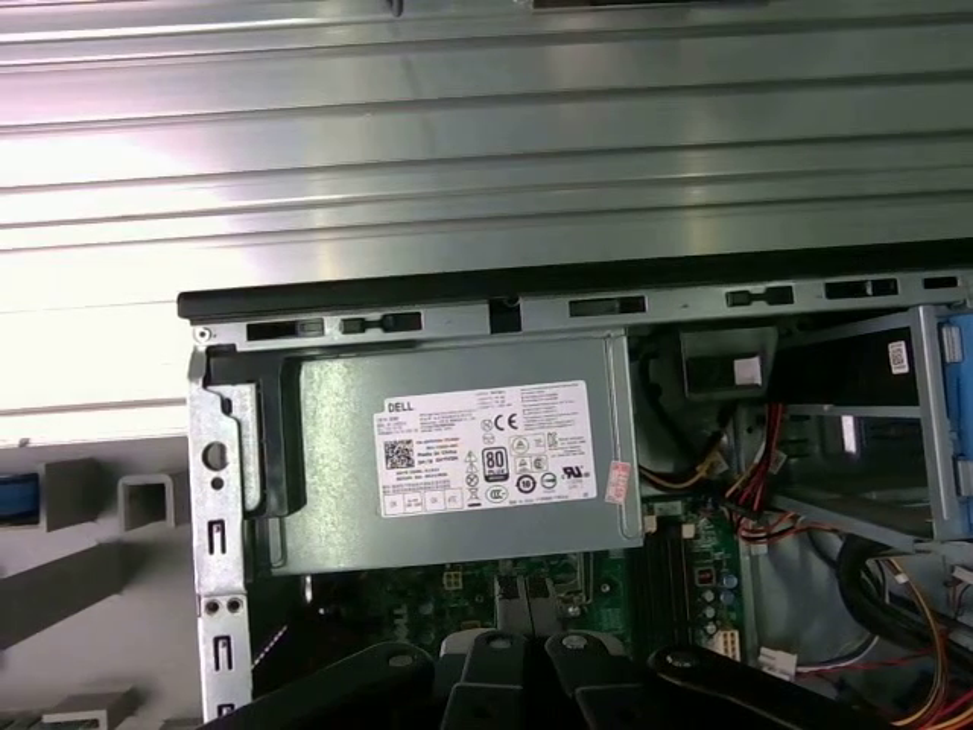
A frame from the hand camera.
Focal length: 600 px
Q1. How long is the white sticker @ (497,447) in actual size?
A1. 76 mm

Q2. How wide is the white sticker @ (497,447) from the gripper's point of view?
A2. 42 mm

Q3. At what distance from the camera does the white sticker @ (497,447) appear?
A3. 216 mm

